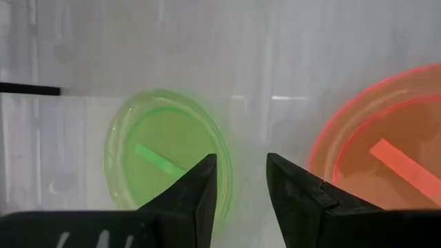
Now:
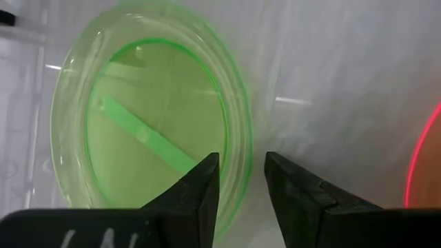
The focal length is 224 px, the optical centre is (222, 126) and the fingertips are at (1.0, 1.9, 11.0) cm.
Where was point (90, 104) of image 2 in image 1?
[127, 147]
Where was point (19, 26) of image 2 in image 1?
[64, 95]
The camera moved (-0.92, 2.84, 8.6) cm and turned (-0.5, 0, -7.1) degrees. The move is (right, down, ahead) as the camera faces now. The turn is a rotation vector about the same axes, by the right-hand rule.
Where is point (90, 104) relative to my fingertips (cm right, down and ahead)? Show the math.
Same point in image 1: (127, 147)
Lens distortion: small
Corrected for the turn = (127, 147) rotated by (0.5, 0, 7.1) degrees = (125, 133)
Parallax in x = 125 - 90 = 35 px
Pixels from centre = 125 - 222 = -97 px
Depth = (focal length · move right - pixels from centre · move ahead) / parallax = (224 · (-0.92) - (-97) · 8.6) / 35 = (-206.08 - (-834.2)) / 35 = 628.12 / 35 = 17.9 cm
Right of the camera = (x - centre x) · depth / focal length = (90 - 222) · 17.9 / 224 = -10.5 cm
Down from the camera = (y - centre y) · depth / focal length = (104 - 126) · 17.9 / 224 = -1.8 cm
Offset = (right, down, depth) - fingertips = (-10.5, -1.8, 17.9) - (1.0, 1.9, 11.0) = (-11.5, -3.7, 6.9) cm
Between the fingers? no
